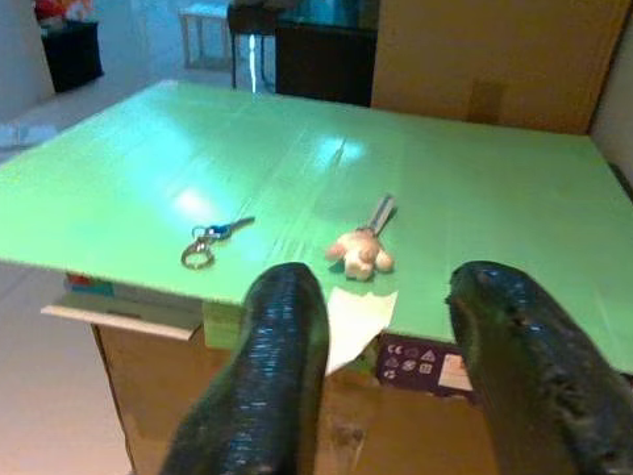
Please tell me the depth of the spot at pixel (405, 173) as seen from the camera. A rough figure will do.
58 centimeters
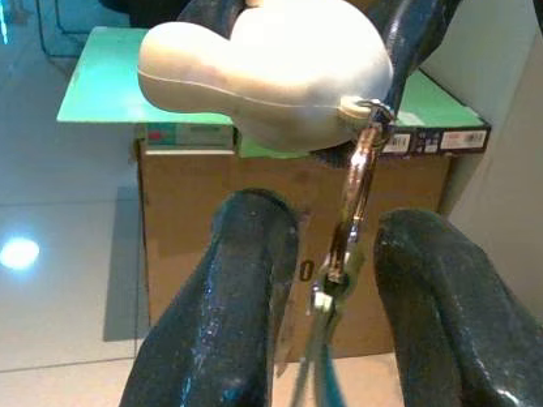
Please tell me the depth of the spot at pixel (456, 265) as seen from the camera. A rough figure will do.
7 centimeters
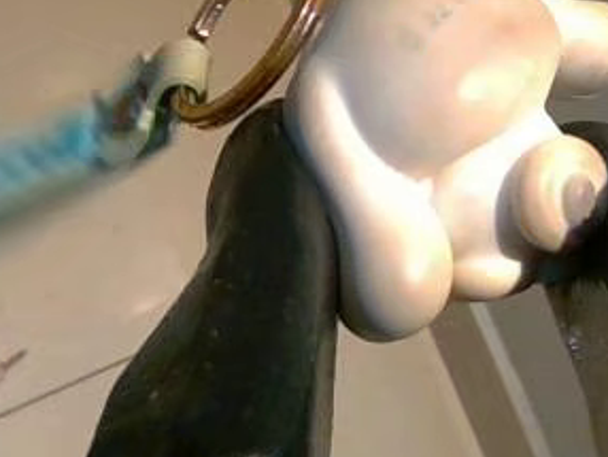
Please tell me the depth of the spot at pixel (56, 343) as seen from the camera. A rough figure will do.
86 centimeters
